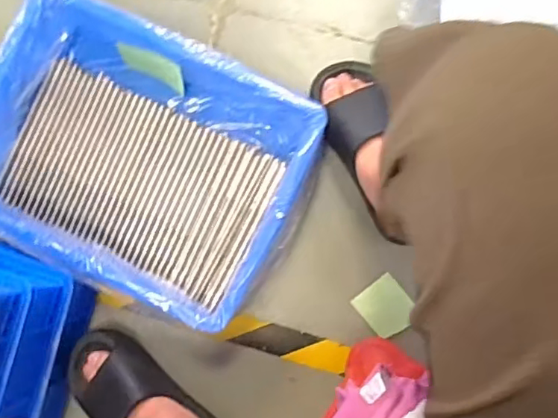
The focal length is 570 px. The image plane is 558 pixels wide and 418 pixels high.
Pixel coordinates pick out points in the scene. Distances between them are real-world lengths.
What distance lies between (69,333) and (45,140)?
0.868ft

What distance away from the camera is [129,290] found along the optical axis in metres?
0.694

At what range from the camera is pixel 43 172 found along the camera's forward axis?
77.4 centimetres

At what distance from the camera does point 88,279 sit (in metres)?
0.688

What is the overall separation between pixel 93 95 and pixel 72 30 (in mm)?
98

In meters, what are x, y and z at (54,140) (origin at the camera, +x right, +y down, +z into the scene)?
(-0.309, -0.093, 0.776)

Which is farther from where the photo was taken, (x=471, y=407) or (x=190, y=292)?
(x=190, y=292)

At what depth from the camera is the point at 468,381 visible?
0.369m

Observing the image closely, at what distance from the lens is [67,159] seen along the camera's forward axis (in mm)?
778

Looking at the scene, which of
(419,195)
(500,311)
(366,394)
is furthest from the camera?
(366,394)

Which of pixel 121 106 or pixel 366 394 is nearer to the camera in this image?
pixel 366 394

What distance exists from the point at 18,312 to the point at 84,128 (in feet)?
0.972

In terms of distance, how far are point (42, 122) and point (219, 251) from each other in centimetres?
30.1

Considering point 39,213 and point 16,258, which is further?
point 39,213

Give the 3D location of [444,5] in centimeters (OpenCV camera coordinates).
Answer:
(16.6, -20.4, 60.0)

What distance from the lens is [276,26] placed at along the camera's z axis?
2.633 feet

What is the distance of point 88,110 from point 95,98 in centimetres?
1.8

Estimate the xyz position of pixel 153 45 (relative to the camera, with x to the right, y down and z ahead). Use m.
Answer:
(-0.156, -0.201, 0.714)

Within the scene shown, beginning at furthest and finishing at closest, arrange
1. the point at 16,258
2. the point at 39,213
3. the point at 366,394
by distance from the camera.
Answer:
the point at 39,213
the point at 16,258
the point at 366,394

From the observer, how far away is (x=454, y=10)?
0.596 metres

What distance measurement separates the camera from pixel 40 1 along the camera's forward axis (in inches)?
28.07

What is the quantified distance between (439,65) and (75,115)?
22.91 inches

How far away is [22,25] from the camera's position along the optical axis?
0.716 meters
